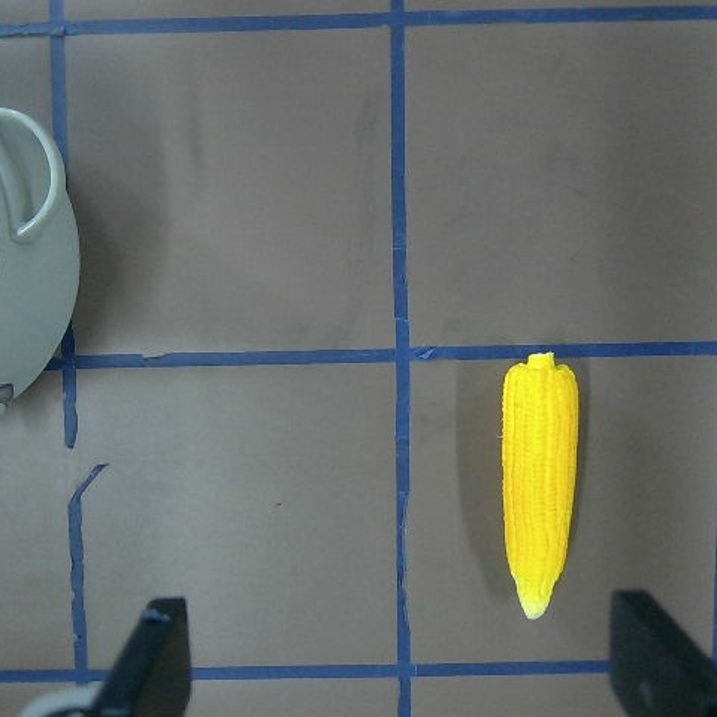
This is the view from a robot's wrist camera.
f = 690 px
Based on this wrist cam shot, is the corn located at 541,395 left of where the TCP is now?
No
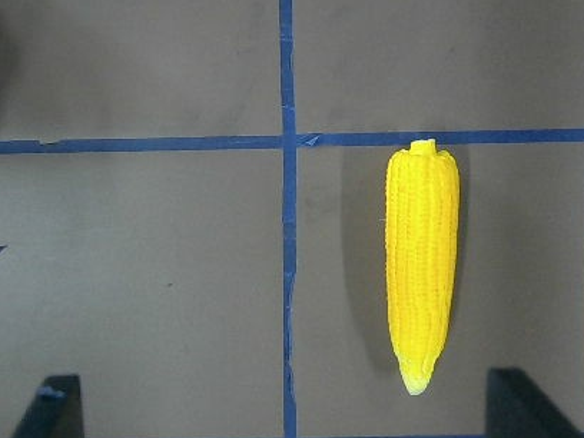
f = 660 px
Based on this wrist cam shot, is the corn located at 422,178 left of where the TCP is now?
No
